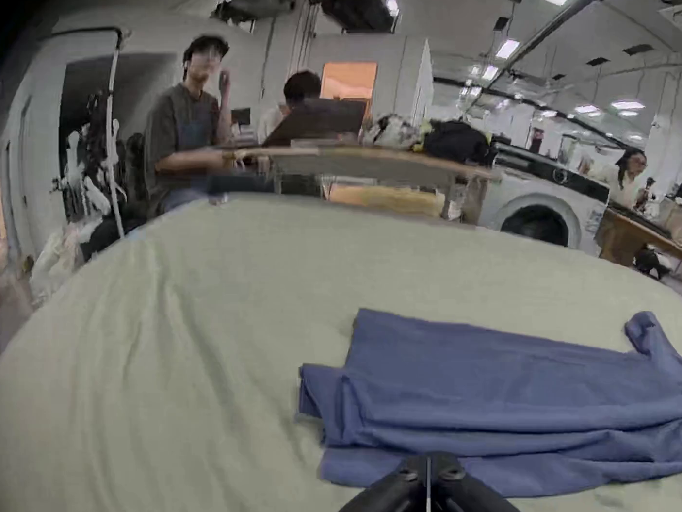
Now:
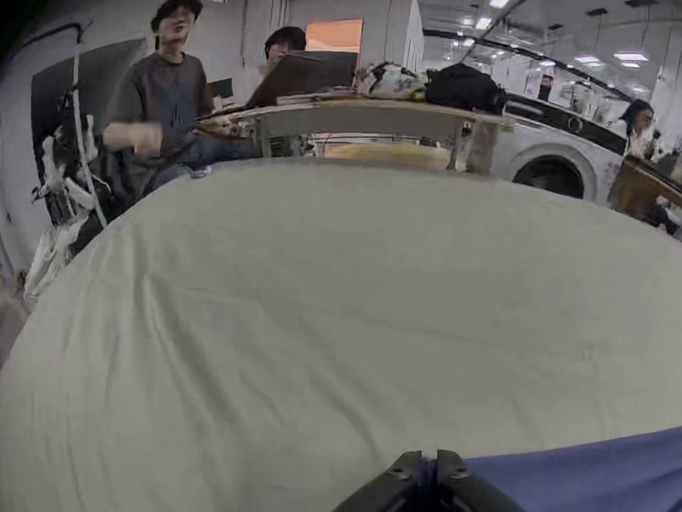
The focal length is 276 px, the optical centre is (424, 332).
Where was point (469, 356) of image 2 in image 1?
[429, 370]
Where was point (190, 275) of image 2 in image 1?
[209, 289]
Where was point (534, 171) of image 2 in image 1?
[524, 218]
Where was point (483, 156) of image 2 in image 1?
[474, 205]
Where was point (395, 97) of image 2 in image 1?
[396, 148]
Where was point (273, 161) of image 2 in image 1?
[284, 198]
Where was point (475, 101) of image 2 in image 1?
[467, 154]
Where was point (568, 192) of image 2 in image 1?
[553, 239]
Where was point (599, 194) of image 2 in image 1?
[582, 241]
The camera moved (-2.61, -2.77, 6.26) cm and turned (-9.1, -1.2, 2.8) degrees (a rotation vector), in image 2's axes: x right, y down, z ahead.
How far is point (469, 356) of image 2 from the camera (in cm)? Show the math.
Same point in image 1: (429, 370)
Lens distortion: small
With the camera's turn undone = (429, 370) rotated by (9.1, 1.2, -2.8) degrees = (435, 326)
Shift in x = 435 − 469 = -34 px
Pixels from centre = 435 − 424 = 11 px
Depth = (focal length × move right − pixels from centre × move ahead) ÷ shift = (276 × (-2.61) − 11 × 6.26) ÷ (-34) = (-720.36 − 68.86) ÷ (-34) = -789.22 ÷ (-34) = 23.2 cm
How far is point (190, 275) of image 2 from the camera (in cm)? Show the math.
Same point in image 1: (209, 289)
Lens distortion: too large to triangulate
Estimated depth ≈ 25.4 cm
